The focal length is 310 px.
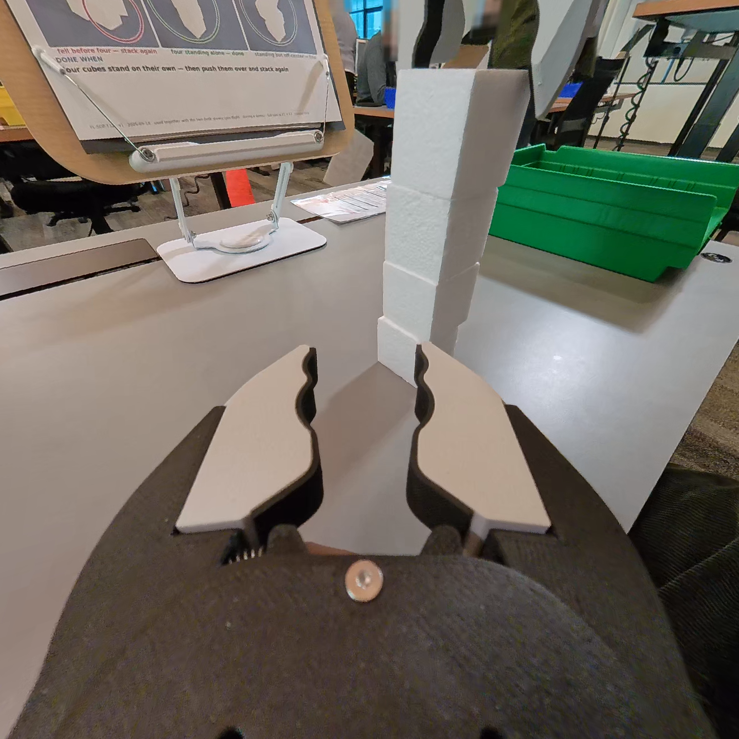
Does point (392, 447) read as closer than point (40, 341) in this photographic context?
Yes

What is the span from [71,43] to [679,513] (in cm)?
62.1

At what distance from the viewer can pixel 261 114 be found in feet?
1.15

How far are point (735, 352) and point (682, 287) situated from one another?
5.278 feet

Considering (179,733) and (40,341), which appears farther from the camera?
(40,341)

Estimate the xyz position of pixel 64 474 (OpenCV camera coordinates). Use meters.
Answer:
(-0.205, 0.071, 0.208)

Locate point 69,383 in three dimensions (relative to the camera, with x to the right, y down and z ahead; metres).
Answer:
(-0.262, 0.012, 0.271)

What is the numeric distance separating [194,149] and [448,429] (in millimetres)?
387

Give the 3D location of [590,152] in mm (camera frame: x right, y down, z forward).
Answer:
(373, -366, 524)

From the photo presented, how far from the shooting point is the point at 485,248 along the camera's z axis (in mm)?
479

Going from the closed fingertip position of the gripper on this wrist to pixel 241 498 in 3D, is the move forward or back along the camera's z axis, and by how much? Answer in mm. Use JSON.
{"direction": "back", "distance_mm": 77}

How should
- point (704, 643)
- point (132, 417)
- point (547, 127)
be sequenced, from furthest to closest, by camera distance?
point (547, 127), point (132, 417), point (704, 643)

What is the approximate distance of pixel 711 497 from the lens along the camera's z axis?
234 mm

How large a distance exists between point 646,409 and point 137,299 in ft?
1.73

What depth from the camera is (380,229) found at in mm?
546

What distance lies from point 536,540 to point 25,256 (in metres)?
0.71

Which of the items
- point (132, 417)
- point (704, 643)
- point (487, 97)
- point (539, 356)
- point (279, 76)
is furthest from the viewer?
point (279, 76)

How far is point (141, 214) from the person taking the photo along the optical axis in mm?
2809

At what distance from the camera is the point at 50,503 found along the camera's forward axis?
19.4 centimetres

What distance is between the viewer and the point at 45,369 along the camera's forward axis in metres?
0.28

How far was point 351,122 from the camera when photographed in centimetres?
41.8

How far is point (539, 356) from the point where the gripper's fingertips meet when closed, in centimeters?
22.2

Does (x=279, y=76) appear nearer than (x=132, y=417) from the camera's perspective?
No

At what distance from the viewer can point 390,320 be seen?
0.25 m

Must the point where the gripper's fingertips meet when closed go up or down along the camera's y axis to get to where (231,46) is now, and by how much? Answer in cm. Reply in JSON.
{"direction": "up", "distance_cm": 32.8}

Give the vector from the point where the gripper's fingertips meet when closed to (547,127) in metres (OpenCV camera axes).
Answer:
(1.626, -2.207, 2.692)

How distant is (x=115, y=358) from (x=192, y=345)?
6.8cm
